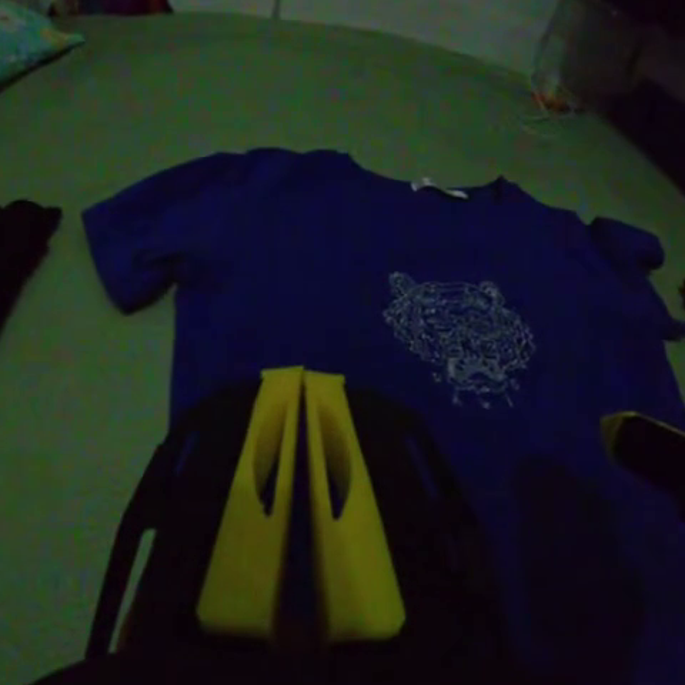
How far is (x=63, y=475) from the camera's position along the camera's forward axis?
0.615 ft

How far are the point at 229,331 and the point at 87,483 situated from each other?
0.13 meters

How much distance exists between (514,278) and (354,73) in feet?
1.85

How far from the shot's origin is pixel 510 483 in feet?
0.80

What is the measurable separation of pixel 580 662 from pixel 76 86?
942 millimetres

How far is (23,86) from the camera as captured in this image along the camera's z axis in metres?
0.53

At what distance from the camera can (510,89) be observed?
0.91 m

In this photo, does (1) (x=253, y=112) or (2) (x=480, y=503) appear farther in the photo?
(1) (x=253, y=112)

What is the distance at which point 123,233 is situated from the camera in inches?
11.06

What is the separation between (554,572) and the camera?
21.2 centimetres

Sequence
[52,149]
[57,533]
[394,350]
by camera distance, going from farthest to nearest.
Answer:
[52,149], [394,350], [57,533]

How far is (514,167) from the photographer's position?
1.763 ft

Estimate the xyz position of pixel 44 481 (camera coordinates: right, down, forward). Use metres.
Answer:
(-0.172, 0.076, 0.183)

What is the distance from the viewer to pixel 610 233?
437 mm

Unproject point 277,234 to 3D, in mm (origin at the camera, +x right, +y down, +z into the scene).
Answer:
(-53, -90, 328)

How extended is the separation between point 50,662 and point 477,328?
1.195ft

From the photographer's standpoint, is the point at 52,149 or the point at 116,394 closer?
the point at 116,394

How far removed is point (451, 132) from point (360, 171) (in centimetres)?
25.3

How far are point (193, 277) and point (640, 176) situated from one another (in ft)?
3.29

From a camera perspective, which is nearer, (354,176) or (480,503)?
(480,503)

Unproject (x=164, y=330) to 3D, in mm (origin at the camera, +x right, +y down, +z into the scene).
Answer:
(-119, -10, 255)

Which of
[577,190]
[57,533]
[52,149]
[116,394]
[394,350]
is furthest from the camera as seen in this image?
[577,190]

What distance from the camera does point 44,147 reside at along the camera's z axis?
1.256 ft
